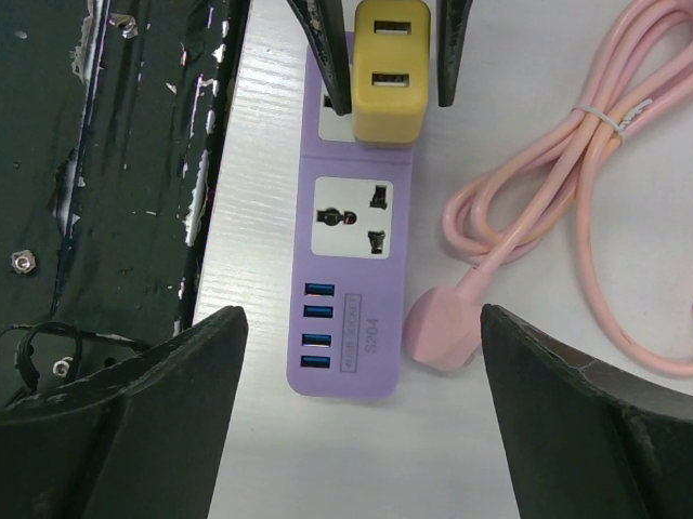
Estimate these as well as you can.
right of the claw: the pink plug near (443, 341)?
Yes

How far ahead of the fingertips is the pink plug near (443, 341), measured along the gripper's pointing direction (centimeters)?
2

